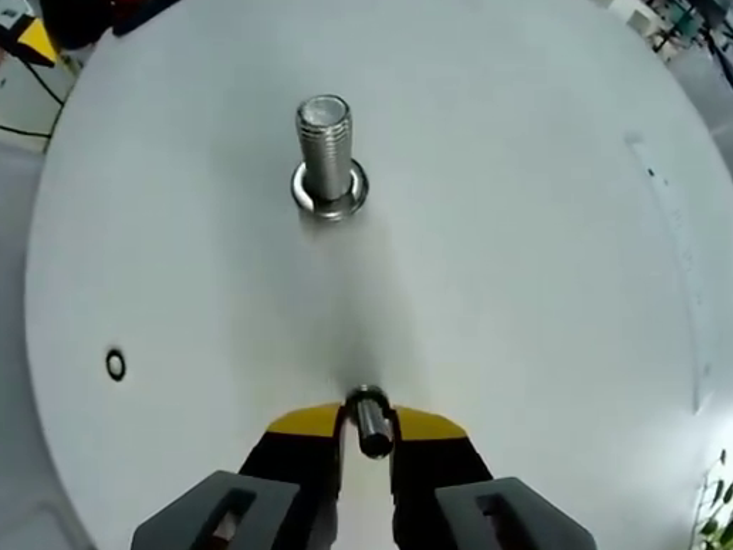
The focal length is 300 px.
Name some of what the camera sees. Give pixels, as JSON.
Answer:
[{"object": "small bolt", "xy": [368, 414]}]

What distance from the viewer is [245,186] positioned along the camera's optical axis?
0.503 ft

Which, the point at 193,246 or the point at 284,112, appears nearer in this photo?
the point at 193,246

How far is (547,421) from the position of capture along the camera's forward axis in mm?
134

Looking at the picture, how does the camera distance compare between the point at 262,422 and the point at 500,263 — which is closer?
the point at 262,422

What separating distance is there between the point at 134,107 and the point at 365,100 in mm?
196

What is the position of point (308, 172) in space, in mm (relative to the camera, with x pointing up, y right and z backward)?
(44, -24, -122)

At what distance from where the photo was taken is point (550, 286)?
0.151 meters

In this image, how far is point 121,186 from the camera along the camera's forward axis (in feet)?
0.492

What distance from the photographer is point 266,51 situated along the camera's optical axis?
182 millimetres

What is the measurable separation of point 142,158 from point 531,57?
34.7 centimetres

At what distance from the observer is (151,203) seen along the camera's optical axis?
0.487ft

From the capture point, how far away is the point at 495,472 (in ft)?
0.414

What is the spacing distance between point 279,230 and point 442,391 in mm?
114

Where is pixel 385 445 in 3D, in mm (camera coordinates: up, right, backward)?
(-52, 6, -82)

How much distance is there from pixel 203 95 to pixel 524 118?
0.775 ft

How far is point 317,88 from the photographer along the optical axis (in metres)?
0.172
